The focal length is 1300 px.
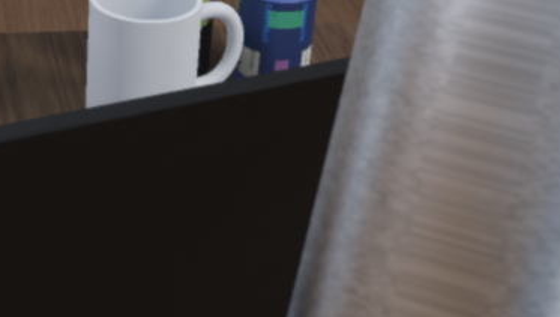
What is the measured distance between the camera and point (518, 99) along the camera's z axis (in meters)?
0.22

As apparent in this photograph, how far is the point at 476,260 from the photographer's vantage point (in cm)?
22.1

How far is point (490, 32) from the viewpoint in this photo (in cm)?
21.9

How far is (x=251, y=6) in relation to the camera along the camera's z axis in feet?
2.75

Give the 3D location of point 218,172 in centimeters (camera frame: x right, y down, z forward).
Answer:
(-2.4, 0.5, 50.2)

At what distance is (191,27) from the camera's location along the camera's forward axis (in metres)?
0.77

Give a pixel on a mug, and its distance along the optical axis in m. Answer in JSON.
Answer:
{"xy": [150, 45], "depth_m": 0.758}

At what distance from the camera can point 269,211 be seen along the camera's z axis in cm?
53.7

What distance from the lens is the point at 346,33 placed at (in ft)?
3.18

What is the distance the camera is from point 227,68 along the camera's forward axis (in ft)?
2.73

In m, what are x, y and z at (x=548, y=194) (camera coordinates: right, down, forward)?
(0.045, 0.006, 0.220)
